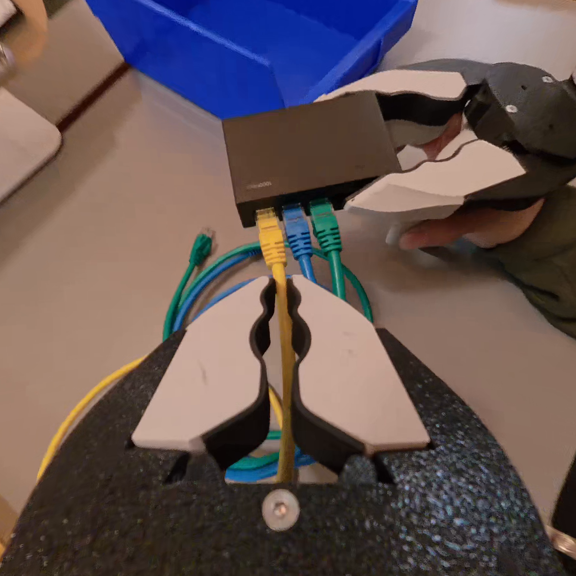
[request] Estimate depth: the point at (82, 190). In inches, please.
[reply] 13.1 inches, roughly.
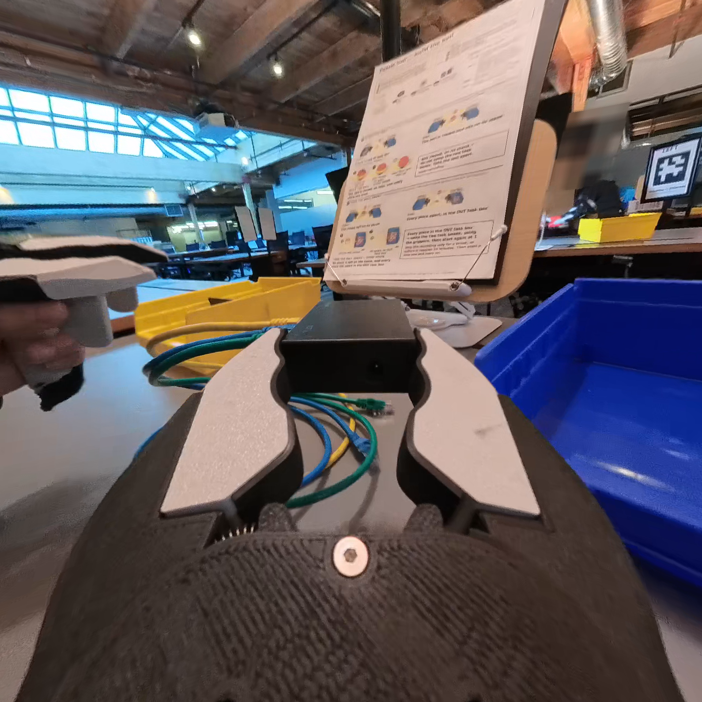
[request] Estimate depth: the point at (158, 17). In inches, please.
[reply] 136.6 inches, roughly.
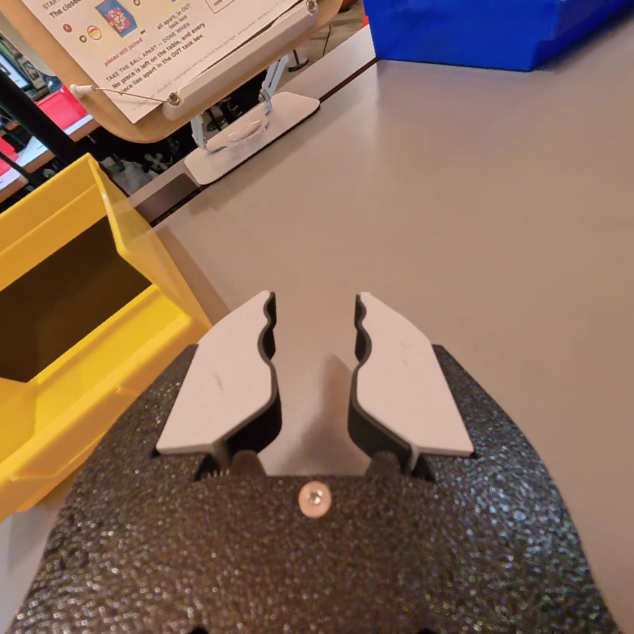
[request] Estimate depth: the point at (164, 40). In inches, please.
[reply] 10.7 inches, roughly.
